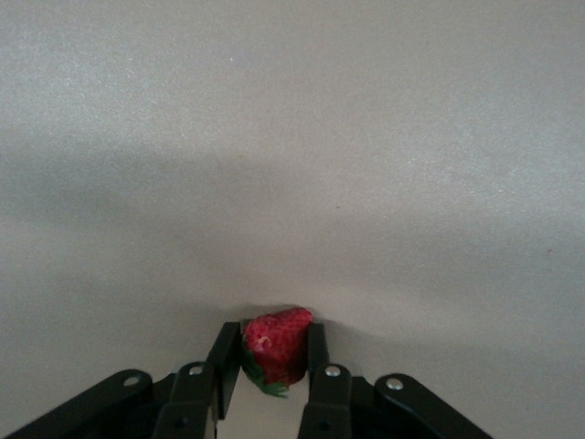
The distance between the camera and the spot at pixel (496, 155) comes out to 14.9 cm.
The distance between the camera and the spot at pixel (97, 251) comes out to 16.0 cm.
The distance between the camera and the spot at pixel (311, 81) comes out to 14.6 cm.
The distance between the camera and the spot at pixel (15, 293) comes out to 16.4 cm.
